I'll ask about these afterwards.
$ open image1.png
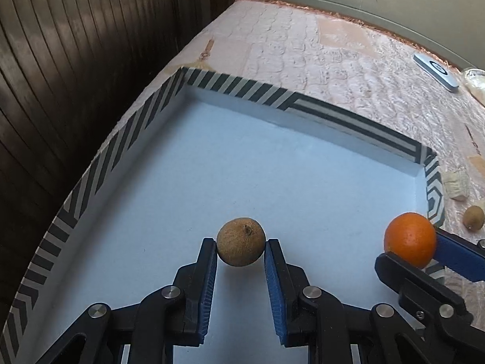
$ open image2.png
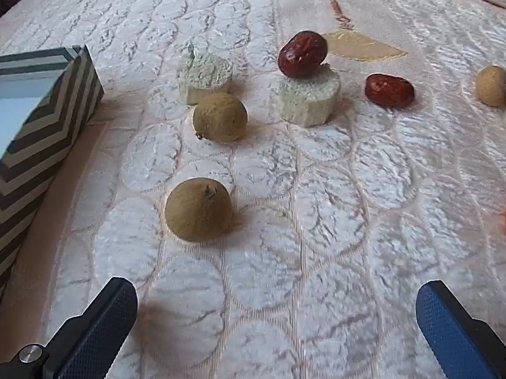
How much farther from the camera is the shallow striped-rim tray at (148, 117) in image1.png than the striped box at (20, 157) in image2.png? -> 5.1 centimeters
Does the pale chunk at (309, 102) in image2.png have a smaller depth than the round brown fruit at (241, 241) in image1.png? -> nope
